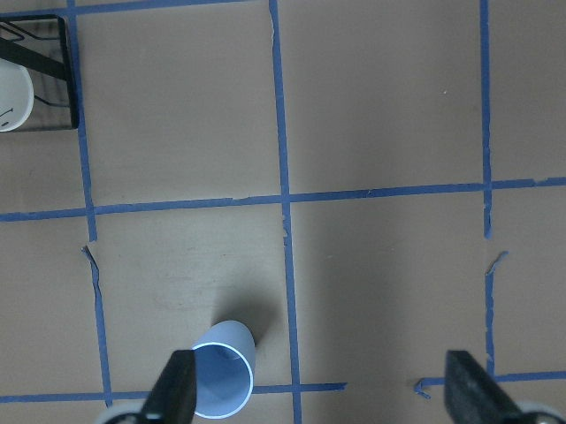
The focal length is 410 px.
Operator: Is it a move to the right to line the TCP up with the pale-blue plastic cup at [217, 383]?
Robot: no
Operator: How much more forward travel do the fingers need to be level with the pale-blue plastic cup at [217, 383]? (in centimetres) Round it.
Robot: about 30cm
